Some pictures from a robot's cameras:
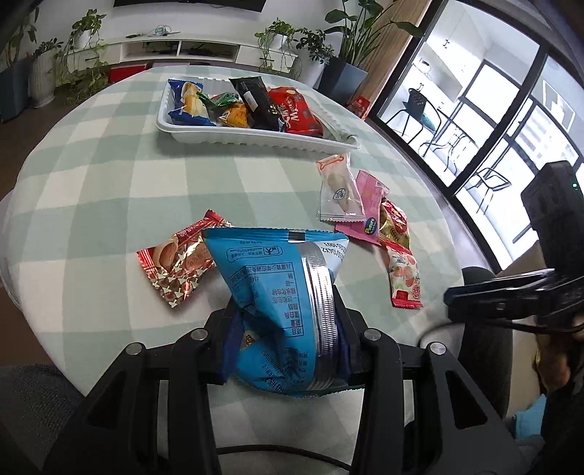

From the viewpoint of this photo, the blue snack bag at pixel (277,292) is 85mm away.
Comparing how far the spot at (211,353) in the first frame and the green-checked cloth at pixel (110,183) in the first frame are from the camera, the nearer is the spot at (211,353) in the first frame.
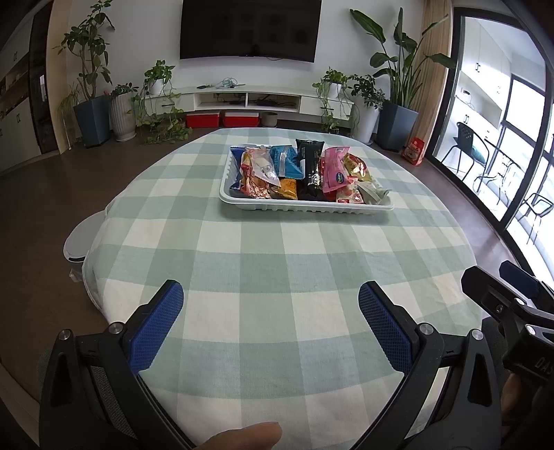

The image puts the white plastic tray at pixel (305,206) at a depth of 303mm.
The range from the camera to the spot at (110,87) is 1453mm.
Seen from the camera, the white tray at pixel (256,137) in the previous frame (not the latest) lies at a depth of 234mm.
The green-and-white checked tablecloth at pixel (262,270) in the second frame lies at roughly 233mm from the camera.
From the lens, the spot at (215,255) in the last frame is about 243mm away.
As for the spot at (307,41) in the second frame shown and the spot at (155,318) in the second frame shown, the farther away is the spot at (307,41) in the second frame shown.
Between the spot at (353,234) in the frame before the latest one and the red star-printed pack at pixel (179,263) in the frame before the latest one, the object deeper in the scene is the spot at (353,234) in the frame before the latest one.
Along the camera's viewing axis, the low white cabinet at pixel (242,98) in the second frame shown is 1865mm out.
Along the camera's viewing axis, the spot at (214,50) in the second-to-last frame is 1433mm out.
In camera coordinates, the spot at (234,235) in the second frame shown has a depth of 268mm.
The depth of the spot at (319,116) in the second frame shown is 1906mm.
